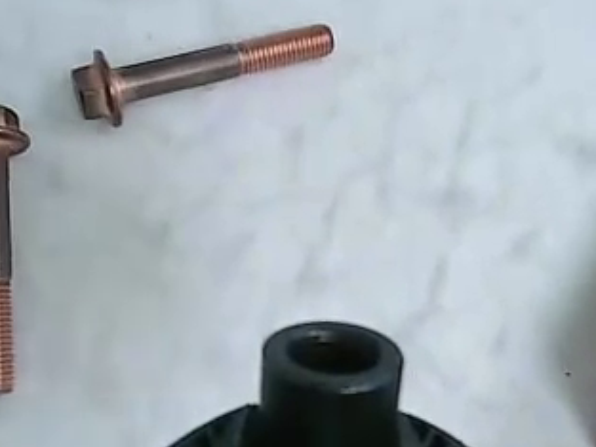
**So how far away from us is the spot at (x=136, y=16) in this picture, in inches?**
It's about 10.3 inches away.

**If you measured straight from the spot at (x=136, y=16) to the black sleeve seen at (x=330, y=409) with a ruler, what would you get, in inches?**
Roughly 7.0 inches in a straight line.

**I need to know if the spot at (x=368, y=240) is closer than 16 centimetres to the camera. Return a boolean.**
false

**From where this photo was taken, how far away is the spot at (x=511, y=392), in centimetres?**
Roughly 23.2 centimetres.

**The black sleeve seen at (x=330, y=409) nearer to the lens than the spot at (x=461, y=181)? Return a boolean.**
true

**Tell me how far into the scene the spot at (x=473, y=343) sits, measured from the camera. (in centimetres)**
Somewhere near 23.6 centimetres.

